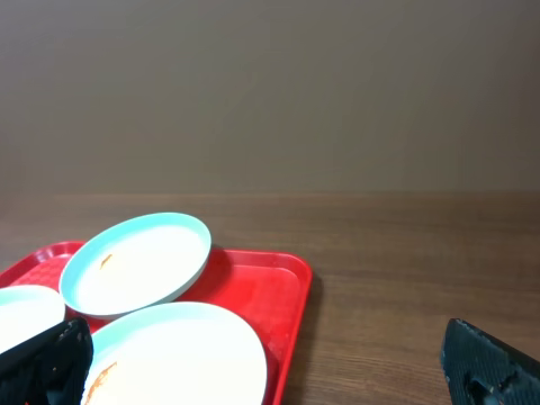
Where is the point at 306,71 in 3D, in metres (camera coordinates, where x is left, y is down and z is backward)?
(-0.054, -0.192, -0.534)

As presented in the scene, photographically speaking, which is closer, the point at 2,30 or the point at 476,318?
the point at 476,318

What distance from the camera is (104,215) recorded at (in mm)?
638

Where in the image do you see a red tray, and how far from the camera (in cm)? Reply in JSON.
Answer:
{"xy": [287, 295], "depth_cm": 38.4}

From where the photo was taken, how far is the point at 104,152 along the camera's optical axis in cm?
69.5

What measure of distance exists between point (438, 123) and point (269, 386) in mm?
423

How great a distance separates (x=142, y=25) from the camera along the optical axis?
56.5cm

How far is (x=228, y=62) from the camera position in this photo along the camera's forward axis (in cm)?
55.8

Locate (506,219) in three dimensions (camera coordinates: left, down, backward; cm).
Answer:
(-30.3, 2.2, -46.6)

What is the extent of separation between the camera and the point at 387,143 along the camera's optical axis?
551mm

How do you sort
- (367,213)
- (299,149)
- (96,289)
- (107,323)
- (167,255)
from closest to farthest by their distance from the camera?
(107,323) → (96,289) → (167,255) → (367,213) → (299,149)

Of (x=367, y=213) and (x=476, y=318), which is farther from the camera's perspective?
(x=367, y=213)

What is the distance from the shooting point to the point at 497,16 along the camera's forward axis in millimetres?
447

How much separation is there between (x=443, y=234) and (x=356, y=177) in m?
0.174

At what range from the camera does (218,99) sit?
0.589 meters

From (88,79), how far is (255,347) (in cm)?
56.4

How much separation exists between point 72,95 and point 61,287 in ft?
1.321

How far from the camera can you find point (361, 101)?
1.750 feet
